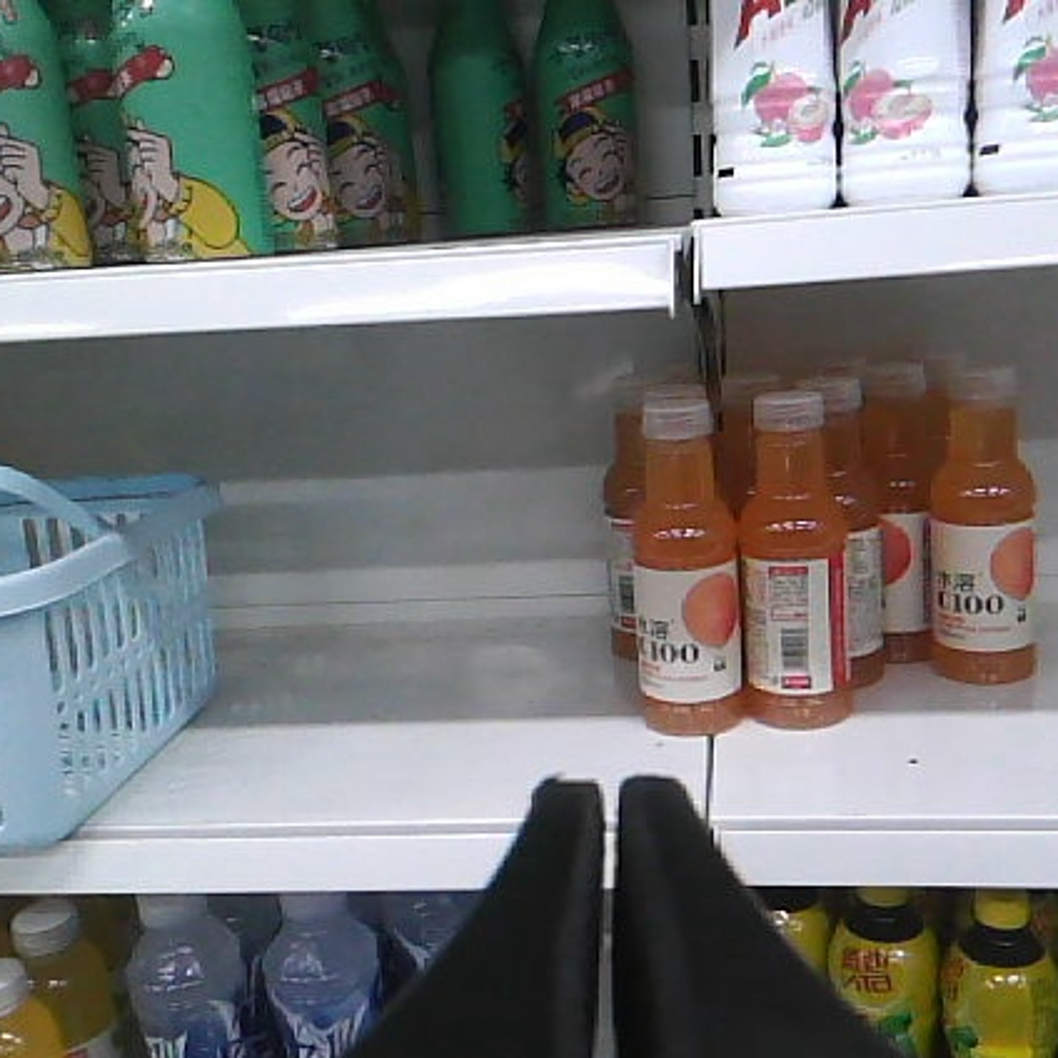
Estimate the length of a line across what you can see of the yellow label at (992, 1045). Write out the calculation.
Physical span: about 5.9 cm
Edge pixels: (949, 1045), (1056, 1045)
Apparent span = 1056 - 949 = 107 px
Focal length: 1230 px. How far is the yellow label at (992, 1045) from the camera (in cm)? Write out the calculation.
Distance from the camera = focal length * physical span / apparent span = 1230 * 5.9 / 107 = 67.8 cm
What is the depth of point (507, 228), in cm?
82.9
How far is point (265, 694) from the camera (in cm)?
84.4
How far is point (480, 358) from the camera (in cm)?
92.2
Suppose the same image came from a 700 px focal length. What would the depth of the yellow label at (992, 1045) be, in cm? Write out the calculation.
Distance from the camera = focal length * physical span / apparent span = 700 * 5.9 / 107 = 38.6 cm
